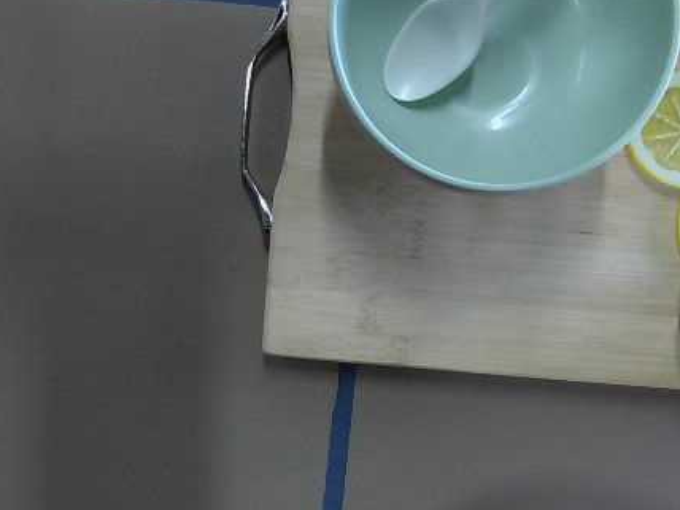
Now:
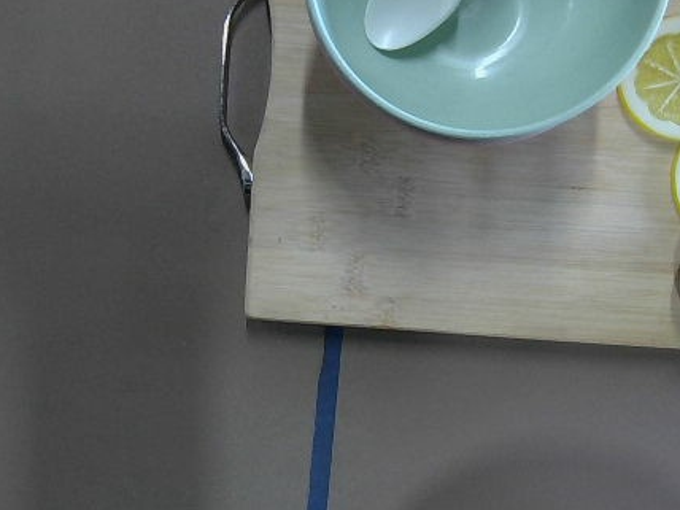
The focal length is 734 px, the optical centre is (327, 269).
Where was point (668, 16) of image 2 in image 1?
[674, 72]
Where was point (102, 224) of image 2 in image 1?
[125, 261]
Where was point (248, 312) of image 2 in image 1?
[265, 348]
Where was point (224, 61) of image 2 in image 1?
[246, 105]
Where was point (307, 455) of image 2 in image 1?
[320, 488]
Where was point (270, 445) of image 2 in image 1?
[285, 478]
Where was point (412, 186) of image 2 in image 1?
[426, 229]
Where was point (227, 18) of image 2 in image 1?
[251, 64]
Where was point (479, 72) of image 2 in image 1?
[492, 124]
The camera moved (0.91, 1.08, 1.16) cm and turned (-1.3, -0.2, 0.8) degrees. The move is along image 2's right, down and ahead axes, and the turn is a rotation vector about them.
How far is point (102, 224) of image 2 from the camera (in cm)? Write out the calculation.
In image 1: (125, 261)
Lens distortion: small
Corrected for the turn = (125, 261) rotated by (1.3, 0.2, -0.8) degrees = (127, 247)
Shift in x = 127 − 102 = 25 px
Pixels from centre = 127 − 327 = -200 px
Depth = (focal length × move right − pixels from centre × move ahead) / shift = (734 × 0.91 − (-200) × 1.16) / 25 = (667.94 − (-232)) / 25 = 899.94 / 25 = 36.0 cm
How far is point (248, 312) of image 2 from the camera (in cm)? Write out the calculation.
In image 1: (265, 348)
Lens distortion: small
Corrected for the turn = (265, 348) rotated by (1.3, 0.2, -0.8) degrees = (269, 332)
Shift in x = 269 − 248 = 21 px
Pixels from centre = 269 − 327 = -58 px
Depth = (focal length × move right − pixels from centre × move ahead) / shift = (734 × 0.91 − (-58) × 1.16) / 21 = (667.94 − (-67.28)) / 21 = 735.22 / 21 = 35.0 cm
